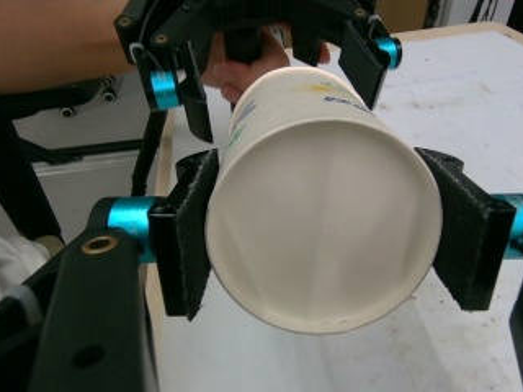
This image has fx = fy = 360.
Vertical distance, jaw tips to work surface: 13.2 cm
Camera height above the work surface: 21.4 cm
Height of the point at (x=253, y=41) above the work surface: 13.2 cm
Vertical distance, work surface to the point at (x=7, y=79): 8.9 cm
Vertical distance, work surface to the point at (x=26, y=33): 12.8 cm
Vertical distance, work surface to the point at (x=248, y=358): 0.0 cm
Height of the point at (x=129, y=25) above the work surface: 16.5 cm
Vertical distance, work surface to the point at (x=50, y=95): 5.2 cm
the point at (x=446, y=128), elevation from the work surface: 0.0 cm
